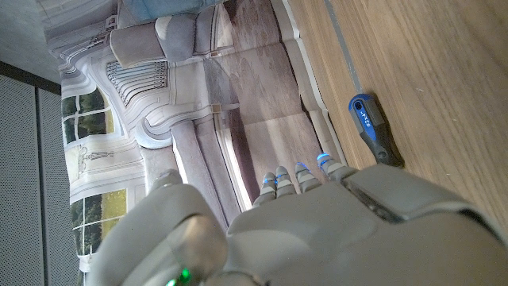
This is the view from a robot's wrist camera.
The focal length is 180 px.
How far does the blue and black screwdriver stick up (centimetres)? 3.2
